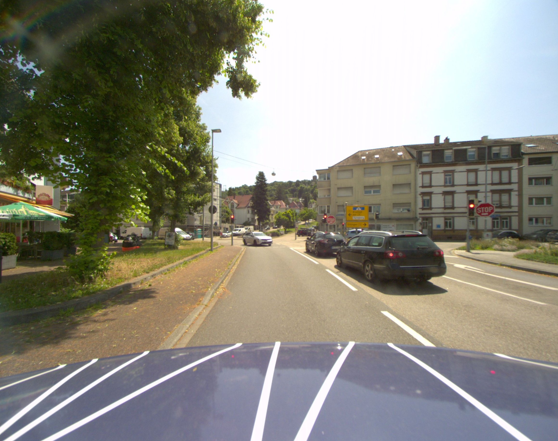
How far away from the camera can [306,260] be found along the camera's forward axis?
39.4ft

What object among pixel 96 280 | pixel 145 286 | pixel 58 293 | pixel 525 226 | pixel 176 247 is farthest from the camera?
pixel 525 226

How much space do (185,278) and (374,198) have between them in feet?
112

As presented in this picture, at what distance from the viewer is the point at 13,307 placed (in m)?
3.79

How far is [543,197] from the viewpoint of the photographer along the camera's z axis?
30.6 metres

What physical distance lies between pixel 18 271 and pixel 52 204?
1080cm

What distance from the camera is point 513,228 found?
30952mm

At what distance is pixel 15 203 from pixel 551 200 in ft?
183

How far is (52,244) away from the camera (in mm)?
10141

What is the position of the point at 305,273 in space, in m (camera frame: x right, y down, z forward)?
(1.02, 2.07, 8.39)

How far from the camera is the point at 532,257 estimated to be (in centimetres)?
991

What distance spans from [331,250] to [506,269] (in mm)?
6944

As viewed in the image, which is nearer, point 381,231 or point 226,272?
point 226,272

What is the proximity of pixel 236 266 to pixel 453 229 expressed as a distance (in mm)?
35505

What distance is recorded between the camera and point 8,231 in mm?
15695

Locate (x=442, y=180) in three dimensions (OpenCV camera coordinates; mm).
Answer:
(24211, -5845, 33009)

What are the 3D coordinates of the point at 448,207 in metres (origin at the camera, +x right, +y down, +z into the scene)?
(24.89, -1.77, 32.43)

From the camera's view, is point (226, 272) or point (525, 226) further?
point (525, 226)

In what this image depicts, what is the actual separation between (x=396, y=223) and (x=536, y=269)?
27045 millimetres

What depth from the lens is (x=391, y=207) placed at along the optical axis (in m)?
34.4

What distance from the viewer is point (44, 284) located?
4779 millimetres

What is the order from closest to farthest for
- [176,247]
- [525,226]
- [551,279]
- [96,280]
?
[96,280] < [551,279] < [176,247] < [525,226]

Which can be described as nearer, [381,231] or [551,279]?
[551,279]
